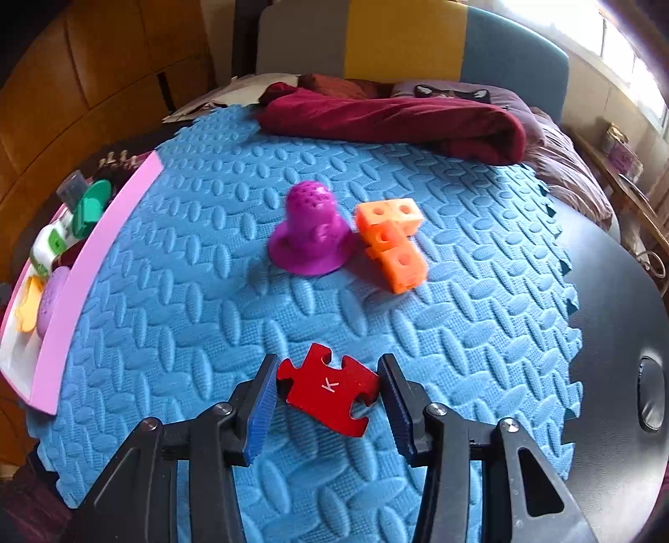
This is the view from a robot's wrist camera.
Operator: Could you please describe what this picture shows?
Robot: A gripper's two dark jaws are around a red puzzle-shaped piece on a blue textured mat, with a purple toy, orange blocks, a pink-edged container of small items and a dark red cloth nearby.
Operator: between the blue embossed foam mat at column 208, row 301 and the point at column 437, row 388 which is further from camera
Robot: The blue embossed foam mat at column 208, row 301.
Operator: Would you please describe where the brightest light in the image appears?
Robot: The brightest light comes from the window area at the top right.
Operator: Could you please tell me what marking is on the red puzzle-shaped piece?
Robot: It has a white letter K on it.
